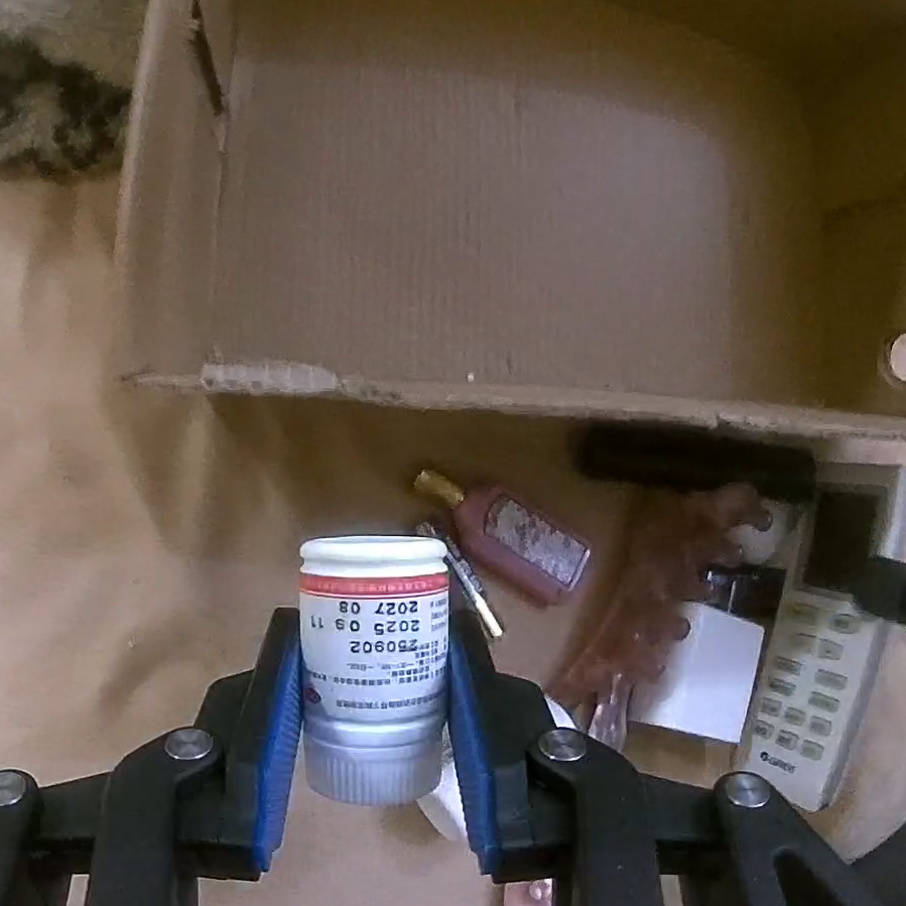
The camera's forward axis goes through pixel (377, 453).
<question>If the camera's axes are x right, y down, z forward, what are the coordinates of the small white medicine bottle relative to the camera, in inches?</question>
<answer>0.0, 1.2, 3.6</answer>
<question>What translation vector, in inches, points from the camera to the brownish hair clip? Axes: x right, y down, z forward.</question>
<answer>3.5, 2.0, 7.4</answer>
